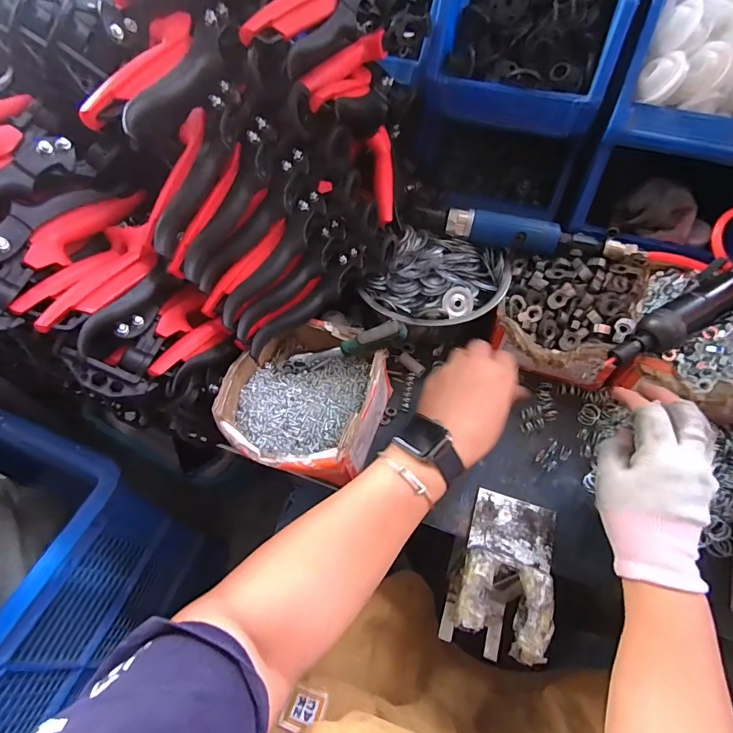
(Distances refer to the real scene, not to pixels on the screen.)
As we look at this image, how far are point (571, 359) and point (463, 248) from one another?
0.584ft

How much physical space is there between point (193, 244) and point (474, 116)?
14.29 inches

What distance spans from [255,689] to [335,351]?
302 millimetres

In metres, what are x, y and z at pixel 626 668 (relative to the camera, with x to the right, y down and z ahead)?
(0.188, 0.219, 0.309)

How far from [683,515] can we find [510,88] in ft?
1.51

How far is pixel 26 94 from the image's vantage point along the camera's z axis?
37.8 cm

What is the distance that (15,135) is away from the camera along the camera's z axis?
35.8 centimetres

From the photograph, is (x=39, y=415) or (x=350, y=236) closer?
(x=350, y=236)

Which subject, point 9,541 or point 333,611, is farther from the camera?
point 9,541

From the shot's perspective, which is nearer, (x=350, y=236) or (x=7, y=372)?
(x=350, y=236)

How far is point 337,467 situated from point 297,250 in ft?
0.71

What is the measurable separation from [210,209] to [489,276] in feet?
1.01

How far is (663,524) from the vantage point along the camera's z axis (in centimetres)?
30.7

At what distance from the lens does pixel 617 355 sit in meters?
0.41

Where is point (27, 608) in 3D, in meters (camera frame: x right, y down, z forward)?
(-0.371, 0.265, 0.468)

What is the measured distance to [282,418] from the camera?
0.43m

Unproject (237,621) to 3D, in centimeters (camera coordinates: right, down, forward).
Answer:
(-8.7, 17.3, 29.0)

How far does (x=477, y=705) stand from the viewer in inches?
19.76

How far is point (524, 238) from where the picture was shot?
0.48 meters

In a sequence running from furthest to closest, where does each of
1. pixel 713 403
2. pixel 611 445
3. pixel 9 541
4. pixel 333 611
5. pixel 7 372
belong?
1. pixel 7 372
2. pixel 9 541
3. pixel 713 403
4. pixel 611 445
5. pixel 333 611

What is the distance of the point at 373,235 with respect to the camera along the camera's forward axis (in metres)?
0.47

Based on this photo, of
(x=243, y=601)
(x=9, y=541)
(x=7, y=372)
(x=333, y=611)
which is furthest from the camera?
(x=7, y=372)

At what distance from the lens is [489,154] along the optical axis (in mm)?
711
